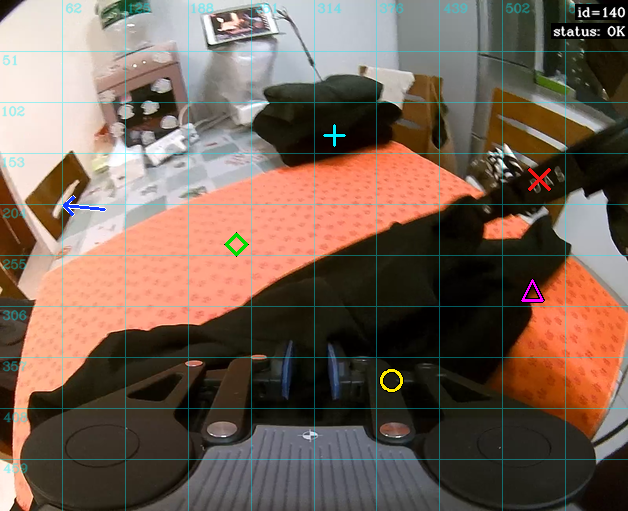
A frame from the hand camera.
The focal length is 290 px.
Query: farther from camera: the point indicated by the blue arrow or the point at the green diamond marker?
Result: The point indicated by the blue arrow.
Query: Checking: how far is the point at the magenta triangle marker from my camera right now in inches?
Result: 10.6in.
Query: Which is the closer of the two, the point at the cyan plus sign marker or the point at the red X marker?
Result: The point at the red X marker.
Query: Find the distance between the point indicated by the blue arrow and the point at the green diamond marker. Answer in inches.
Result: 29.1in.
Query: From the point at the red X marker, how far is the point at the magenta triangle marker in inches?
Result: 9.7in.
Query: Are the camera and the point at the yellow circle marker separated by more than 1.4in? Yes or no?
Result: Yes.
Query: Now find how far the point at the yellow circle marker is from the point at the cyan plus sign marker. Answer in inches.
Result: 19.9in.
